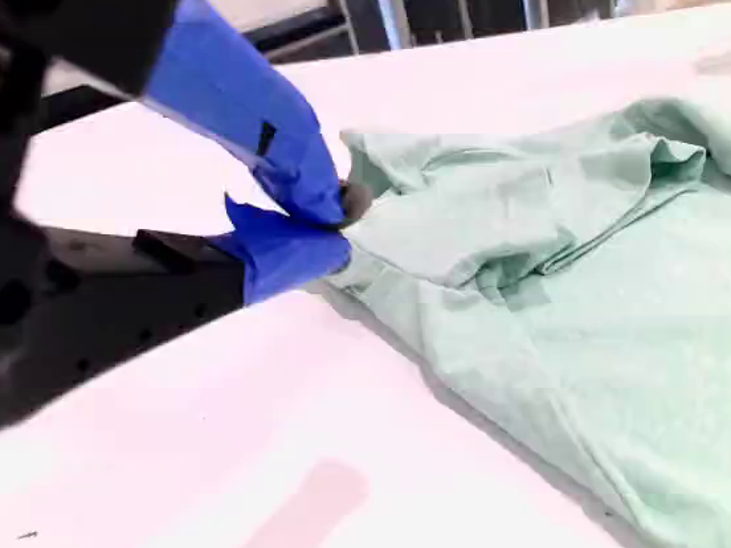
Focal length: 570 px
**Question:** How much farther away does the point at (x=317, y=506) sit than the point at (x=666, y=479)?
(A) 4.4 centimetres
(B) 2.6 centimetres
**Answer:** (B) 2.6 centimetres

**Question:** depth check: the point at (x=714, y=205) vs the point at (x=646, y=407), which is farther
(A) the point at (x=646, y=407)
(B) the point at (x=714, y=205)
**Answer:** (B) the point at (x=714, y=205)

**Question:** Depth-wise, which is further back, the point at (x=460, y=483) or the point at (x=699, y=248)?
(A) the point at (x=699, y=248)
(B) the point at (x=460, y=483)
**Answer:** (A) the point at (x=699, y=248)

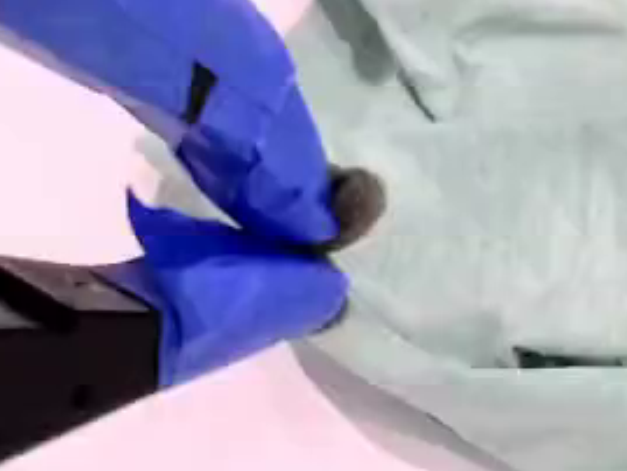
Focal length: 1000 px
**Question:** How much farther away does the point at (x=71, y=178) sit than the point at (x=416, y=285)?
(A) 4.4 centimetres
(B) 1.1 centimetres
(C) 8.8 centimetres
(D) 2.2 centimetres
**Answer:** (C) 8.8 centimetres

**Question:** depth check: the point at (x=376, y=255) vs the point at (x=553, y=397), which is farther
(A) the point at (x=376, y=255)
(B) the point at (x=553, y=397)
**Answer:** (A) the point at (x=376, y=255)

**Question:** Depth-wise, which is further back, the point at (x=506, y=164) or the point at (x=31, y=136)?
(A) the point at (x=31, y=136)
(B) the point at (x=506, y=164)
**Answer:** (A) the point at (x=31, y=136)

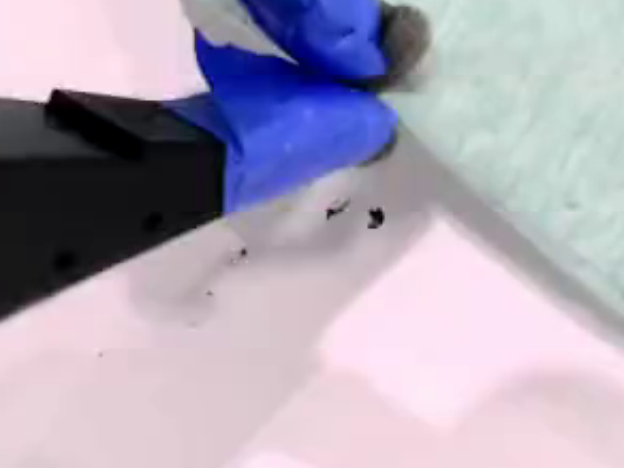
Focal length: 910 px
**Question:** depth check: the point at (x=355, y=248) vs the point at (x=99, y=54), which is farther
(A) the point at (x=355, y=248)
(B) the point at (x=99, y=54)
**Answer:** (B) the point at (x=99, y=54)

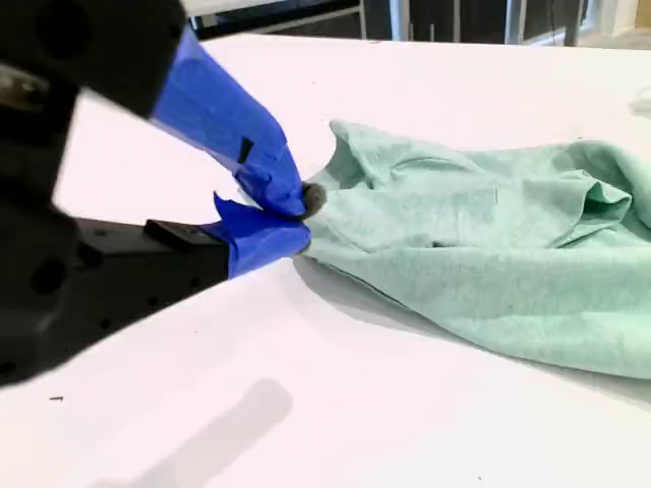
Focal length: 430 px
**Question:** depth check: the point at (x=348, y=391) vs the point at (x=349, y=20), which is farther
(A) the point at (x=349, y=20)
(B) the point at (x=348, y=391)
**Answer:** (A) the point at (x=349, y=20)

